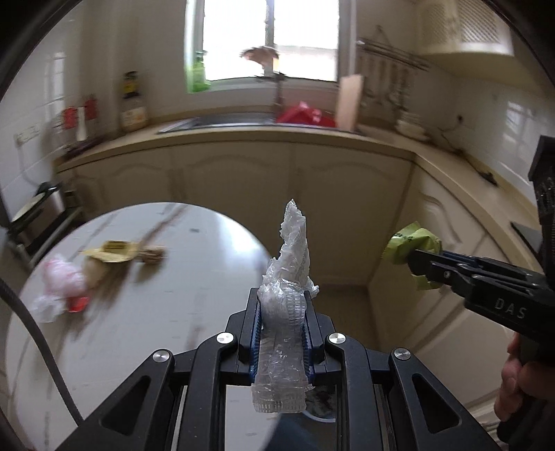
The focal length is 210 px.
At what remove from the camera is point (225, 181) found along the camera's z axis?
856 millimetres

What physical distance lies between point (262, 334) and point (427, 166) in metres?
0.80

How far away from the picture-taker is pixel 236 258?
1.281 ft

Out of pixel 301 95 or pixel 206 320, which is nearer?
pixel 206 320

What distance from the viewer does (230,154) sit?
0.78 m

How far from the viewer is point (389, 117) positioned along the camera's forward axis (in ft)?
3.64

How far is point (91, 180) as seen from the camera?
33.22 inches

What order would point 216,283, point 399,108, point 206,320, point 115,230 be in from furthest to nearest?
point 399,108
point 115,230
point 216,283
point 206,320

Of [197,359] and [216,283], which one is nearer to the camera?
[197,359]

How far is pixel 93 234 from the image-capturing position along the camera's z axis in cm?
43.4

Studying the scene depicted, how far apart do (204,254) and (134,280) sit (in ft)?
0.45

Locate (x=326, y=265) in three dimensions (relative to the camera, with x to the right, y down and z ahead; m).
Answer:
(0.244, 0.115, 1.116)

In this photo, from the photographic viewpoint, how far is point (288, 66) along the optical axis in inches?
41.99

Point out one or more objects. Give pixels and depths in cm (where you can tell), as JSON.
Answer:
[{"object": "yellow wrapper", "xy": [113, 252], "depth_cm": 33.3}, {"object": "pink-and-white bag", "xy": [57, 288]}, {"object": "cream cabinets", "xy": [295, 180], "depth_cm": 84.1}, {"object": "round marble table", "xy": [146, 312], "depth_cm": 29.1}, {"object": "clear crumpled plastic wrapper", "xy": [290, 264]}]

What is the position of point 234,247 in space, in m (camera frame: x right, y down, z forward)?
(-0.078, 0.009, 0.414)

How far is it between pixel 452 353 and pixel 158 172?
1234mm

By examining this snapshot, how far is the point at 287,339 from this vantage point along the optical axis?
9.8cm

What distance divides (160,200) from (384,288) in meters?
1.11
